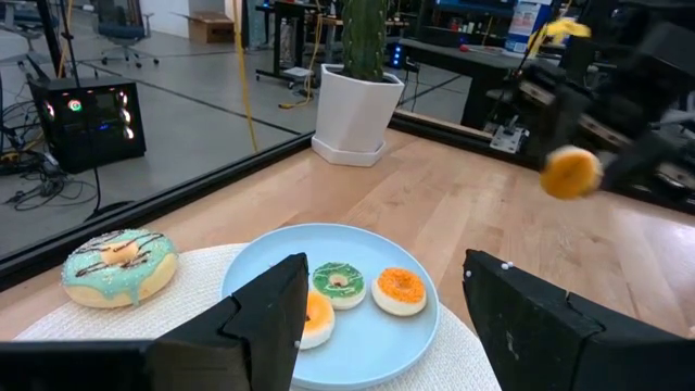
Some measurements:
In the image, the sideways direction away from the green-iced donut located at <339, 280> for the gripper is right.
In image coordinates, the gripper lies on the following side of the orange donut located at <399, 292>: left.
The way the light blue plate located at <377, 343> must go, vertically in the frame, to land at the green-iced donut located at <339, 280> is up.
